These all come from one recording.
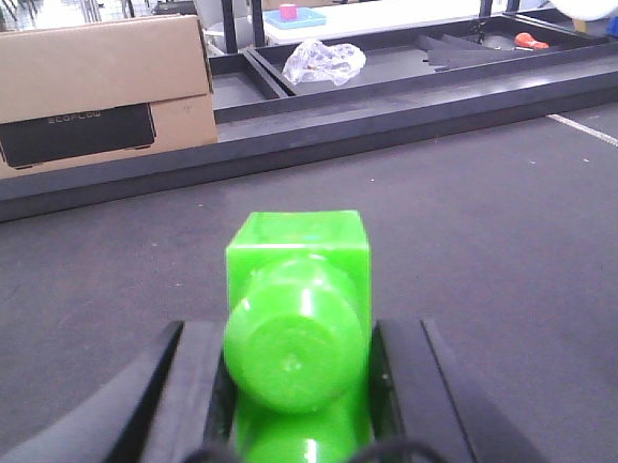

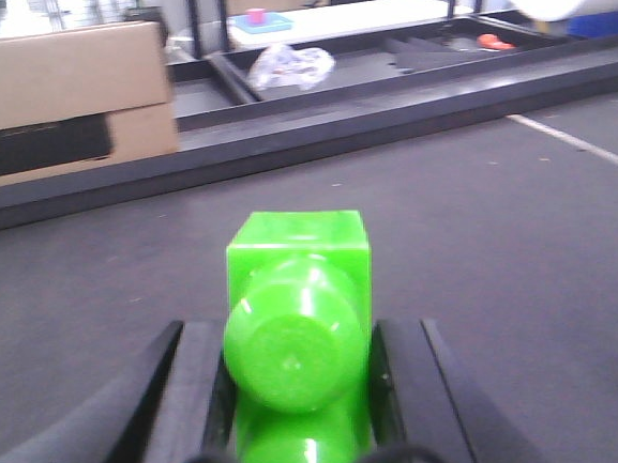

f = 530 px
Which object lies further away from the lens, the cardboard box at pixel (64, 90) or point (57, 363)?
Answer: The cardboard box at pixel (64, 90) is further.
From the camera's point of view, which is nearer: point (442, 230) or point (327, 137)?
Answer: The nearer one is point (442, 230).
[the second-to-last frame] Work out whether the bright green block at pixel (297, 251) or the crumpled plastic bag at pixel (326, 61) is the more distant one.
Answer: The crumpled plastic bag is the farther one.
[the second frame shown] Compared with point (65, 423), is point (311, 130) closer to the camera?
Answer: no
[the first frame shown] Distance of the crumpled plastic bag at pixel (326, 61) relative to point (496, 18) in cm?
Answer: Looks like 60.4cm.
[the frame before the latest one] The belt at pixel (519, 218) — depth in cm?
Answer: The depth is 83.9cm.
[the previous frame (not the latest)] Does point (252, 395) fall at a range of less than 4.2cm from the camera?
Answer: no
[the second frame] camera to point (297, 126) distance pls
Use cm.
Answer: That's 100.3cm.
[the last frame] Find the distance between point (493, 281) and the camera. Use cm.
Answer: Looks like 71.3cm.
